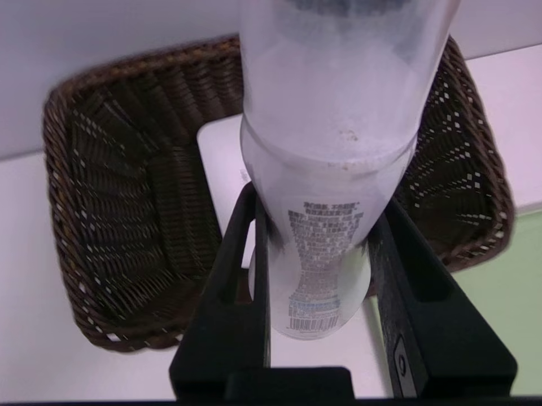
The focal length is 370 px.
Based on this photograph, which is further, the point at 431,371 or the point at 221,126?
the point at 221,126

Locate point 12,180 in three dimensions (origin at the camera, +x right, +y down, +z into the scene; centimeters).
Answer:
(-25.8, -2.2, 37.3)

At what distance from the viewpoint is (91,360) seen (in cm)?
32.5

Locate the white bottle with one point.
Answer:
[323, 141]

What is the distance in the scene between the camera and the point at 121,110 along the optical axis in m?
0.297

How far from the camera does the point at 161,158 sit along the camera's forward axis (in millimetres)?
354

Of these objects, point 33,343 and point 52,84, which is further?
point 33,343

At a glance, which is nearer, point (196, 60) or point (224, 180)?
point (196, 60)

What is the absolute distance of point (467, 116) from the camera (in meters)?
0.245

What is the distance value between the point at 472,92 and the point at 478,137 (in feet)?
0.109

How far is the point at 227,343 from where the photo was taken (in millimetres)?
88

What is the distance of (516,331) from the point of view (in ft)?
0.993

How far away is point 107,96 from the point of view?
0.281 m

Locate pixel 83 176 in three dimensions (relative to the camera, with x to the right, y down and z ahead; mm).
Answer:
(-135, -19, 269)

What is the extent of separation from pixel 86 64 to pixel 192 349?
0.263 m

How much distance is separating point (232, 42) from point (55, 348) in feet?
0.996

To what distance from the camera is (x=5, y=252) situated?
35.5 centimetres

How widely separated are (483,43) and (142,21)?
0.315m
